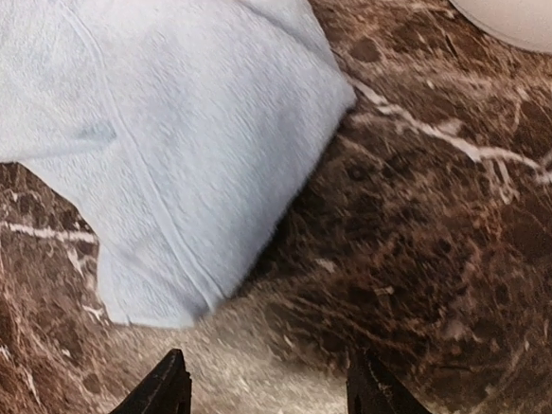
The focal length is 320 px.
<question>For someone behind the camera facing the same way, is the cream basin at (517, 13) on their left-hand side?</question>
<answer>No</answer>
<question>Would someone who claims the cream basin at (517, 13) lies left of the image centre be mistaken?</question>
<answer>Yes</answer>
